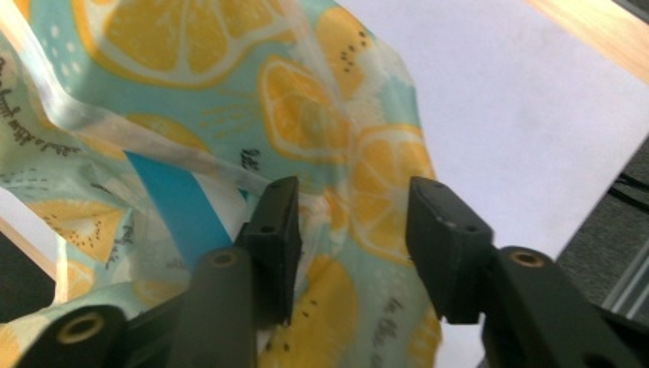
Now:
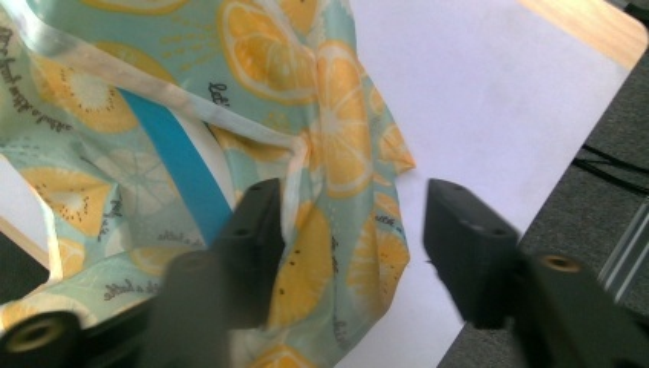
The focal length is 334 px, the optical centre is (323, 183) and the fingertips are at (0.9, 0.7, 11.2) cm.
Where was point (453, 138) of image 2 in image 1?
[479, 164]
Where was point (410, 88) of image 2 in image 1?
[437, 108]
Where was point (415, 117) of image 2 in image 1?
[440, 139]
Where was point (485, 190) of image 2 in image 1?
[510, 221]
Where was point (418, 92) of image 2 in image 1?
[444, 113]
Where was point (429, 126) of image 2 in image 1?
[454, 150]
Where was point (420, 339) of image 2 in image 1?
out of view
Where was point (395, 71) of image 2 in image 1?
[421, 89]
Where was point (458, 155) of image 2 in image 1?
[483, 182]
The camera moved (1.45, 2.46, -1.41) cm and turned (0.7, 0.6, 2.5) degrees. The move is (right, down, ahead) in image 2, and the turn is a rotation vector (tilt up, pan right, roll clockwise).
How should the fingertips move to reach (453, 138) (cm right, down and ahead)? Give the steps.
Match in image 1: (479, 164)
Lens distortion: small
Corrected for the turn = (479, 164) rotated by (-0.7, -0.6, -2.5) degrees = (474, 162)
Disparity in y = 162 - 138 = 24 px
Pixels from centre = 162 - 183 = -21 px
Depth = (focal length * move down - pixels from centre * move ahead) / disparity = (334 * 2.46 - (-21) * (-1.41)) / 24 = (821.64 - 29.61) / 24 = 792.03 / 24 = 33.0 cm
Right of the camera = (x - centre x) * depth / focal length = (453 - 323) * 33.0 / 334 = 12.8 cm
Down from the camera = (y - centre y) * depth / focal length = (138 - 183) * 33.0 / 334 = -4.4 cm
Offset = (right, down, depth) - fingertips = (12.8, -4.4, 33.0) - (0.9, 0.7, 11.2) = (11.9, -5.1, 21.8) cm
Would the fingertips close on that exact spot? no
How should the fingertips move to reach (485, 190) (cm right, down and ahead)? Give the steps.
Match in image 1: (510, 221)
Lens distortion: small
Corrected for the turn = (510, 221) rotated by (-0.7, -0.6, -2.5) degrees = (507, 217)
Disparity in y = 217 - 190 = 27 px
Pixels from centre = 217 - 183 = 34 px
Depth = (focal length * move down - pixels from centre * move ahead) / disparity = (334 * 2.46 - 34 * (-1.41)) / 27 = (821.64 - (-47.94)) / 27 = 869.58 / 27 = 32.2 cm
Right of the camera = (x - centre x) * depth / focal length = (485 - 323) * 32.2 / 334 = 15.6 cm
Down from the camera = (y - centre y) * depth / focal length = (190 - 183) * 32.2 / 334 = 0.7 cm
Offset = (right, down, depth) - fingertips = (15.6, 0.7, 32.2) - (0.9, 0.7, 11.2) = (14.7, 0.0, 21.0) cm
Would the fingertips close on that exact spot? no
